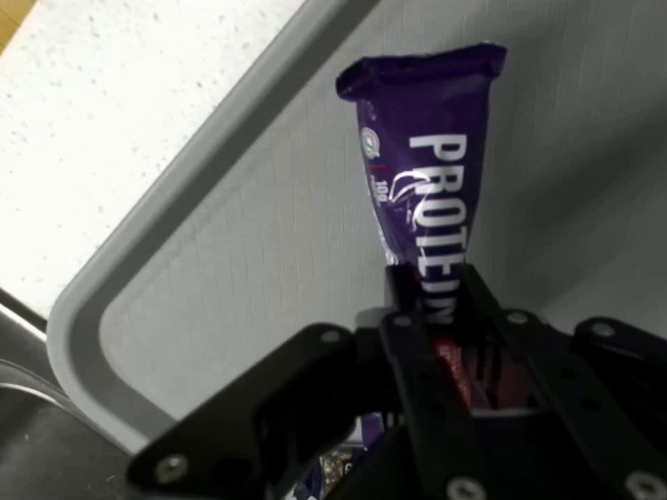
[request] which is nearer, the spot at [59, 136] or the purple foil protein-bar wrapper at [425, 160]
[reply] The purple foil protein-bar wrapper at [425, 160], by the look of it.
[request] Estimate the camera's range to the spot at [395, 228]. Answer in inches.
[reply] Roughly 6.0 in.
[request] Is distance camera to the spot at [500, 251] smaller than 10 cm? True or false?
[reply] False.
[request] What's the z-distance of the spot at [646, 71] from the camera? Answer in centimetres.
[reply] The spot at [646, 71] sits about 20.7 cm away.
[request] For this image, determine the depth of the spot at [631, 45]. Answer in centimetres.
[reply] It's about 20.4 cm away.
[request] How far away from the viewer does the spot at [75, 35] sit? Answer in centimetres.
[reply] Depth: 21.9 cm.
